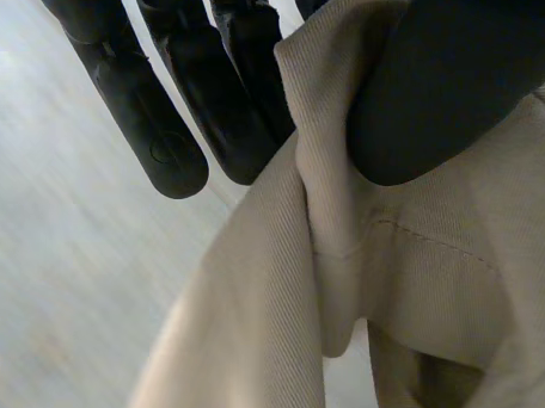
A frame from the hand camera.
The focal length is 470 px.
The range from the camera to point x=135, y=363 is 50.9 cm.
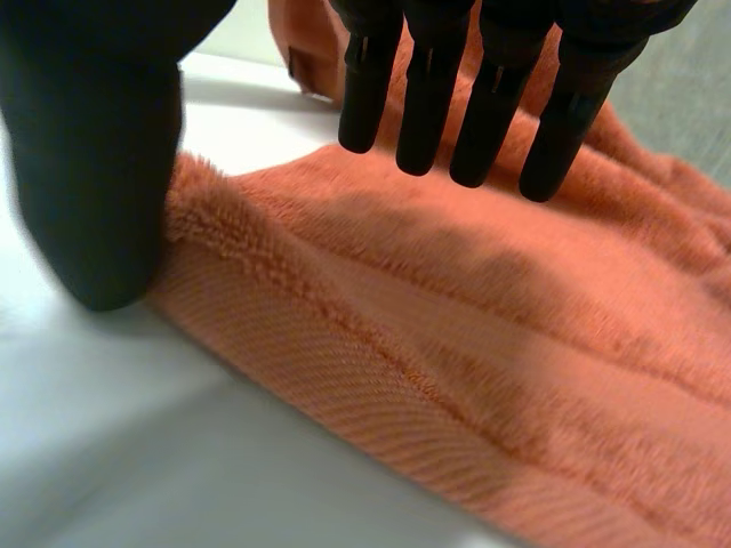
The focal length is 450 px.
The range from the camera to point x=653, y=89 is 55.4 cm.
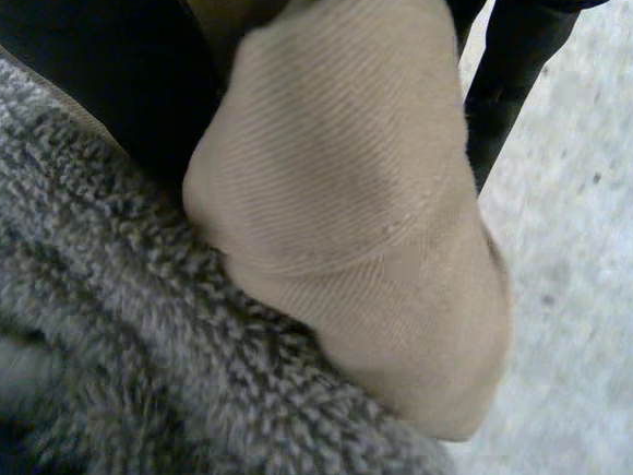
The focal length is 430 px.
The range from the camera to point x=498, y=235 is 46.7 cm.
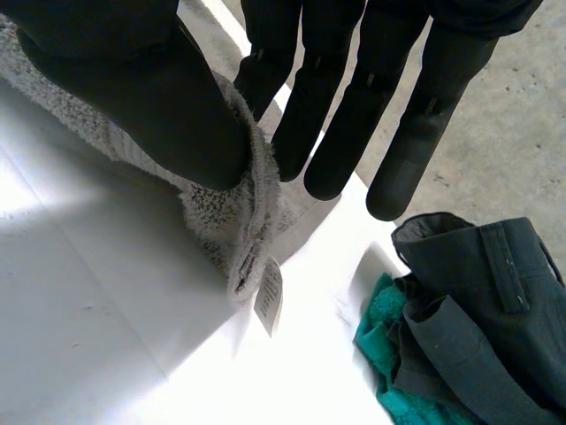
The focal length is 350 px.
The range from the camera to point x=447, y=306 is 21.6 cm.
